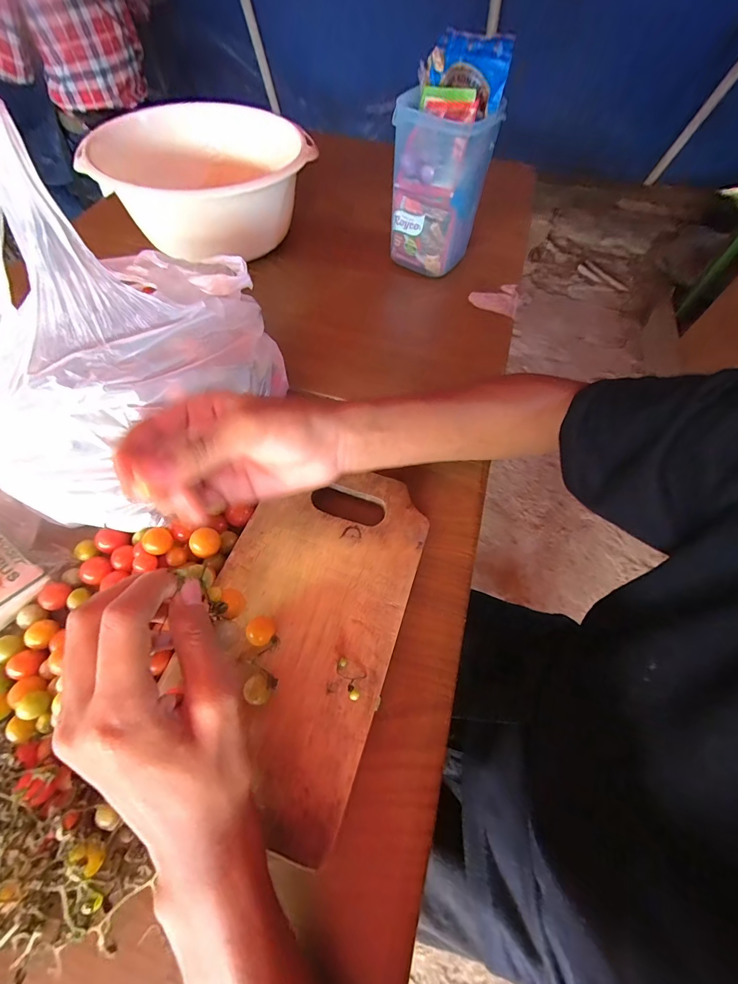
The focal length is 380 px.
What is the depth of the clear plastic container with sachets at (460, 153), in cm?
42.7
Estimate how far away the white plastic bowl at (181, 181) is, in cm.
47.4
